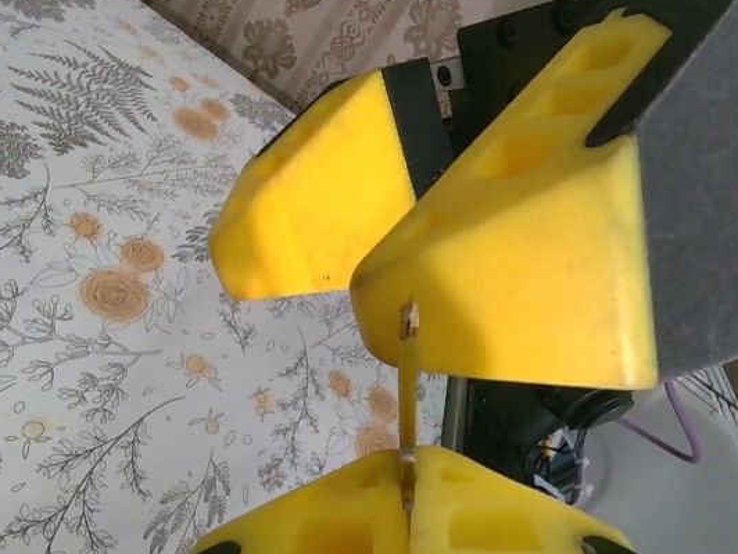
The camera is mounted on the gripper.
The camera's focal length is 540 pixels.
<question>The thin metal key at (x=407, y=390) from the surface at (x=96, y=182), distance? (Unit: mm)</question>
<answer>Somewhere around 382 mm.</answer>
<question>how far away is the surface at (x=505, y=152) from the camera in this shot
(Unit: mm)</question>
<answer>It's about 74 mm away.</answer>
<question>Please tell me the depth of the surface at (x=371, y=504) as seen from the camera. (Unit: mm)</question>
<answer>Roughly 73 mm.</answer>
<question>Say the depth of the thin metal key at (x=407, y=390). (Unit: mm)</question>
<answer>Somewhere near 73 mm.</answer>
